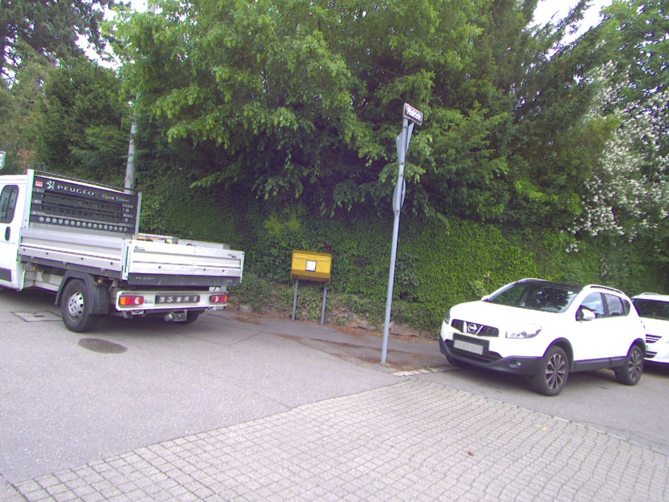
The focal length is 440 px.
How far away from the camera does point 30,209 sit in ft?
22.9

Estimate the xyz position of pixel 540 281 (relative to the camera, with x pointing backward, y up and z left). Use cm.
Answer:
(-1024, -67, -479)

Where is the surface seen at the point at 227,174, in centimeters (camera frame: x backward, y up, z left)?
(-907, 153, 221)

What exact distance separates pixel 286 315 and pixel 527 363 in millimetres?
5426

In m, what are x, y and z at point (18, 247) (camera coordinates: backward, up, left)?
(-7.04, 0.05, 5.10)

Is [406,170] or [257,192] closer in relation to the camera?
[406,170]

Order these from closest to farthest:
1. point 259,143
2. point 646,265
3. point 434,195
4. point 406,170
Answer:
point 406,170 → point 259,143 → point 434,195 → point 646,265

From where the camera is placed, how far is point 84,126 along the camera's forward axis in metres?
11.1

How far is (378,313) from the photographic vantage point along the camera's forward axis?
971 centimetres

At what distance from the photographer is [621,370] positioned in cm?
746

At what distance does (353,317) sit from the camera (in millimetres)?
9769

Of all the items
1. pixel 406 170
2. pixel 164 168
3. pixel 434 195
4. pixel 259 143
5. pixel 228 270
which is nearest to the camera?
pixel 228 270

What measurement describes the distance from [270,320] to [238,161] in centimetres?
328

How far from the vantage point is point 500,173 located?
9531mm

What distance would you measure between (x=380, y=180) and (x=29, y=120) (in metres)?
11.1

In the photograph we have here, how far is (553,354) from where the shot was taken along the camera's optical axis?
6.04 meters

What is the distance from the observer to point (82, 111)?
1090cm

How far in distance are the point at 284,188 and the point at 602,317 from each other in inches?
257

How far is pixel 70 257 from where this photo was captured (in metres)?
6.12

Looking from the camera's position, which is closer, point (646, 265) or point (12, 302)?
point (12, 302)

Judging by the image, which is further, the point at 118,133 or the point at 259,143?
the point at 118,133

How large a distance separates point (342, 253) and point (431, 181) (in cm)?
248

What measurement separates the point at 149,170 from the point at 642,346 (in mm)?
10946
